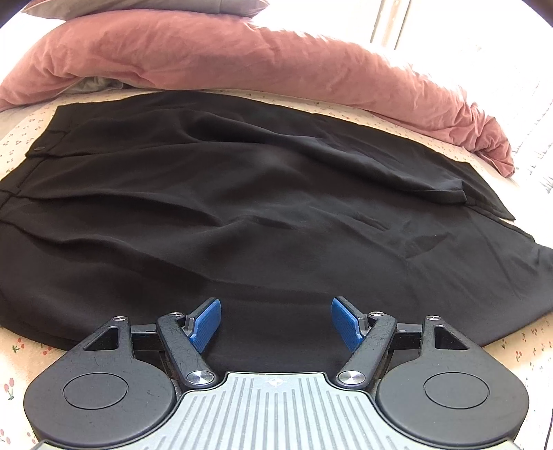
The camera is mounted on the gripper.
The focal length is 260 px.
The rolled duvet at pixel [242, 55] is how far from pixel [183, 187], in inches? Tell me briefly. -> Straight line: 13 inches.
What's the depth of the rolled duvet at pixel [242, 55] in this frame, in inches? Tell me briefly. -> About 15 inches.
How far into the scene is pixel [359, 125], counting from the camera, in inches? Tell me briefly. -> Approximately 17 inches.
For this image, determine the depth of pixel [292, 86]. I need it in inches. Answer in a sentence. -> I'd say 18 inches.
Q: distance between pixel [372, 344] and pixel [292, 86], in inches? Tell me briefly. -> Somewhere around 20 inches.
